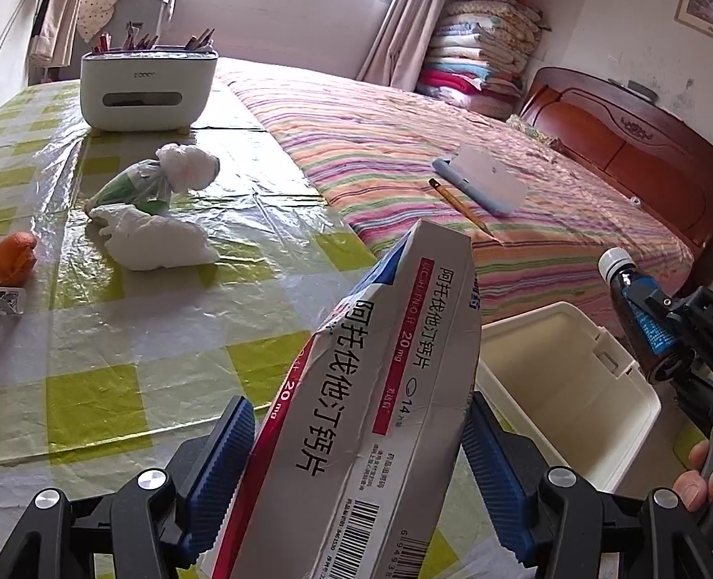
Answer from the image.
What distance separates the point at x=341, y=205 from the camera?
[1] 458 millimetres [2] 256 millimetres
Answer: 1
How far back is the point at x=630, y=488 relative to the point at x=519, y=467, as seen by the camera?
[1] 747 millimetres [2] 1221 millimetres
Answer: 1
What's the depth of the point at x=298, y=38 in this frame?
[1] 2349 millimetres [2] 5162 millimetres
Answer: 1
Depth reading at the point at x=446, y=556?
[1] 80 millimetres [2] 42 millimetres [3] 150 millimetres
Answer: 3
